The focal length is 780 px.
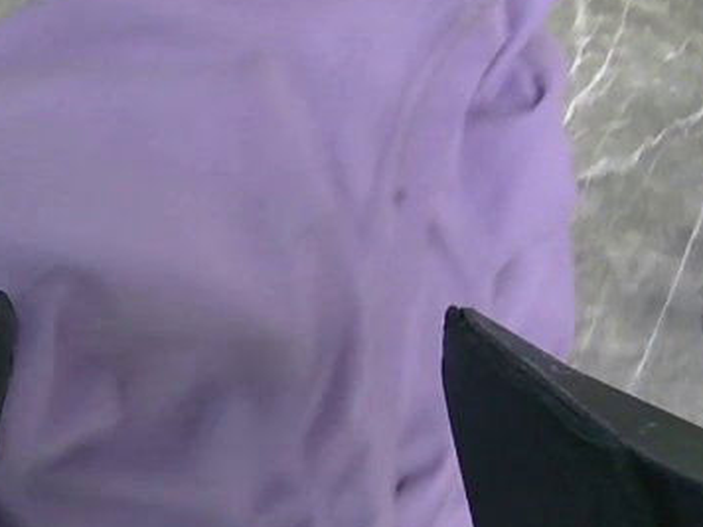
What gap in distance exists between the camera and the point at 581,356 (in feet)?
1.210

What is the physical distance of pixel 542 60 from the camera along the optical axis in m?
0.325

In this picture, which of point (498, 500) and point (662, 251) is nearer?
point (498, 500)

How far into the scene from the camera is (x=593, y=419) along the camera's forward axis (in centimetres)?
9.4

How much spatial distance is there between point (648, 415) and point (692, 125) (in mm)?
351

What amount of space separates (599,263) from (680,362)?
79mm

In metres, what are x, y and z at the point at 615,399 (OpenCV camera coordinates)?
(0.033, 0.017, 0.103)

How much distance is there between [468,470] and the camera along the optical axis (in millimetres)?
136

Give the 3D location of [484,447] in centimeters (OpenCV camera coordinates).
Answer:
(2.1, 2.9, 12.6)

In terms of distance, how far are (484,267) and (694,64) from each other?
0.186 m

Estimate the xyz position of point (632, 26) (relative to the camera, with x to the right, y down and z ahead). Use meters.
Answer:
(0.134, -0.114, 0.382)

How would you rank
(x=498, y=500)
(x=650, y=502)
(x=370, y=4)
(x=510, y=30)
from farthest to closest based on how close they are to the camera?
1. (x=510, y=30)
2. (x=370, y=4)
3. (x=498, y=500)
4. (x=650, y=502)

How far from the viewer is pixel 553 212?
13.06 inches

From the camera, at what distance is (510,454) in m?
0.115

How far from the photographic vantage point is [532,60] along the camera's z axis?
0.322 m

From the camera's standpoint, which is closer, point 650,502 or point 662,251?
point 650,502

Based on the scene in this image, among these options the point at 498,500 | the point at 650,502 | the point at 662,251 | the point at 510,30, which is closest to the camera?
the point at 650,502

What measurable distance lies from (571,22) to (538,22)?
0.057m

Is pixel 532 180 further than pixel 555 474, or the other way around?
pixel 532 180

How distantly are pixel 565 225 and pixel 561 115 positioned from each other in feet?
0.156

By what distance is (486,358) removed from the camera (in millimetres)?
126

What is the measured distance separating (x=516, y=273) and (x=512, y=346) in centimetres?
20.6

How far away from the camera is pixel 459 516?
329 millimetres
